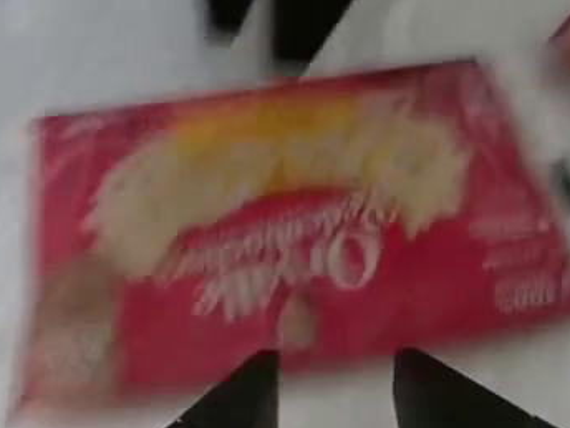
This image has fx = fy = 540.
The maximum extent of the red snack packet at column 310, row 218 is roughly 15.5 cm.
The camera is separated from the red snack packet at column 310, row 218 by 16.4 cm.
